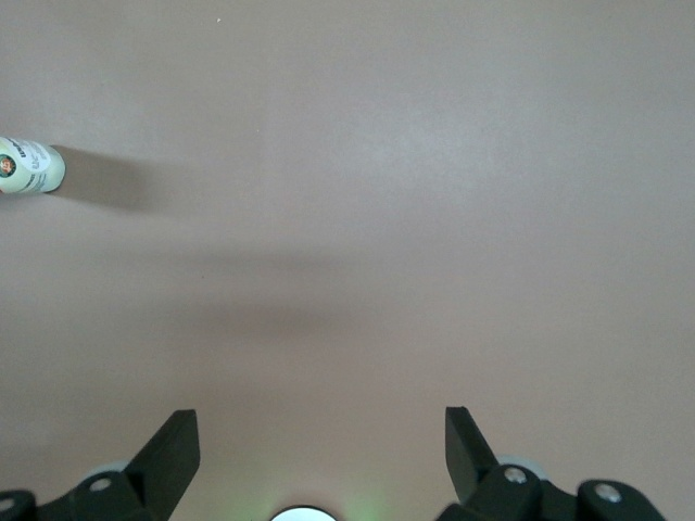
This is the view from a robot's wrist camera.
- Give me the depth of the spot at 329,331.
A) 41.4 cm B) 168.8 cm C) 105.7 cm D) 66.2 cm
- D)
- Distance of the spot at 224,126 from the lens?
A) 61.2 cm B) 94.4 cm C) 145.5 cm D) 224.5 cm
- A)
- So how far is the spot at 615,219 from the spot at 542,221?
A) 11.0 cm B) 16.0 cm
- A)
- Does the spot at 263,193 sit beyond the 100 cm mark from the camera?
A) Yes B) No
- B)
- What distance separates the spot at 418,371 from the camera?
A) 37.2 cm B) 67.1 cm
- B)
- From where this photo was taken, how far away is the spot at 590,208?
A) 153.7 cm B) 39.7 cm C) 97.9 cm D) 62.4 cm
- D)
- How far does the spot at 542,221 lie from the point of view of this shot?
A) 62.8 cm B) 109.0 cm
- A)
